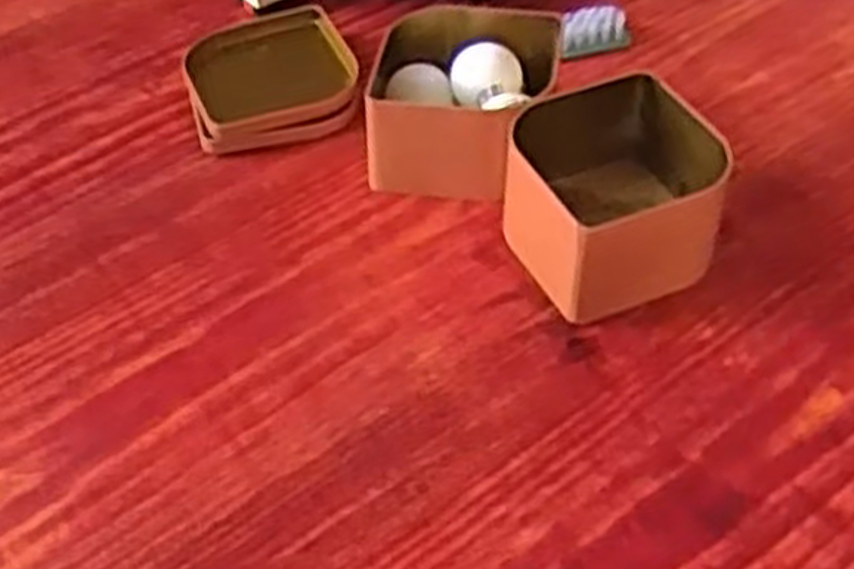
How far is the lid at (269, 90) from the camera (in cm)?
70.8
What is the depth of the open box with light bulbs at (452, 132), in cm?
64.3
